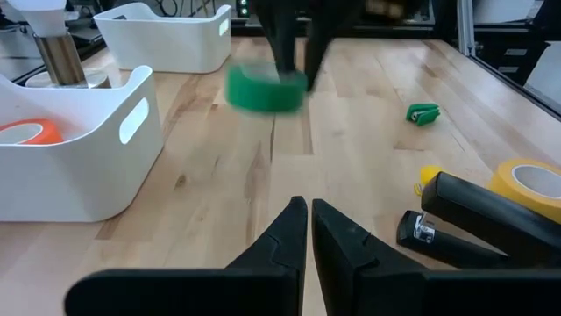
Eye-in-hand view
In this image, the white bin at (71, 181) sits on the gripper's left.
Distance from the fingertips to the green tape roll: 0.10 m.
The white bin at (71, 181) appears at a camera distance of 0.19 m.
